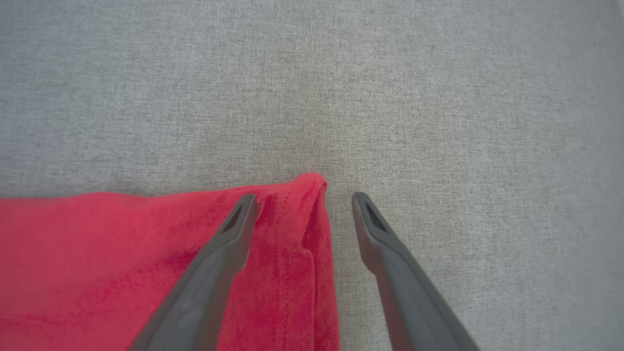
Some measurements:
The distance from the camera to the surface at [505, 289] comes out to 13 centimeters.
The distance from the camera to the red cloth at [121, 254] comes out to 10 centimeters.
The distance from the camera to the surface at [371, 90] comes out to 13 centimeters.
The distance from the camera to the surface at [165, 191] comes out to 11 centimeters.
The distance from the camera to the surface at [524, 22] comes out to 15 centimeters.
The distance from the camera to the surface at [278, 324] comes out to 11 centimeters.
